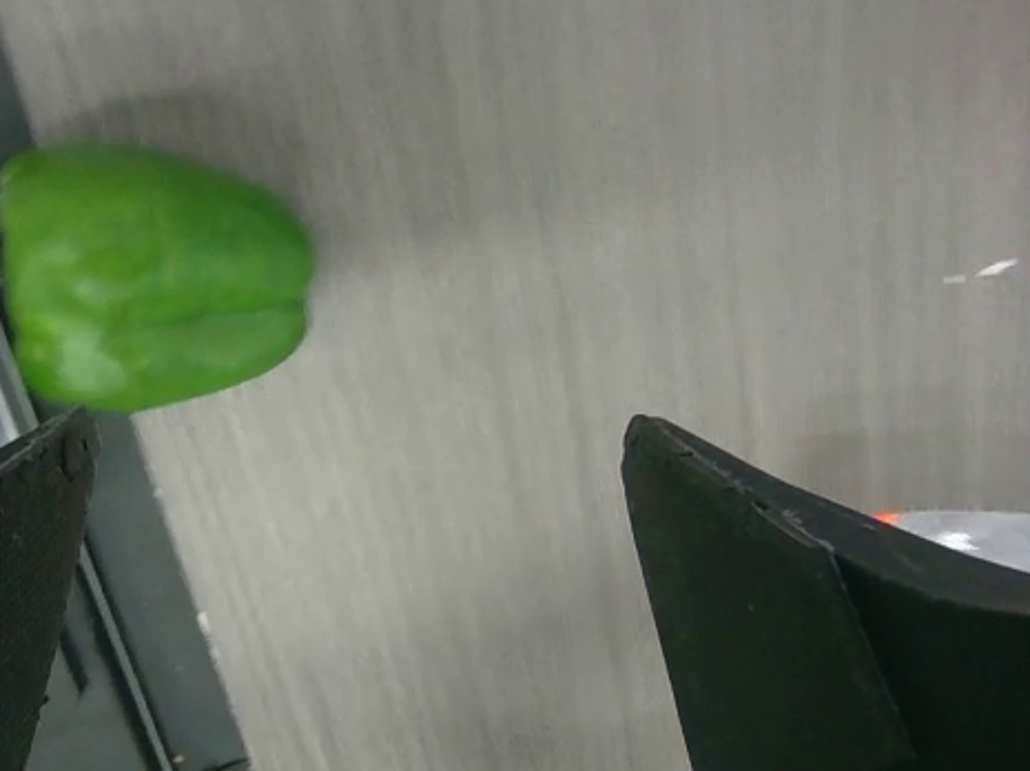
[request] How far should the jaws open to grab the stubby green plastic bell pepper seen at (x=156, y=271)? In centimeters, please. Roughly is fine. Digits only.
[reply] 8
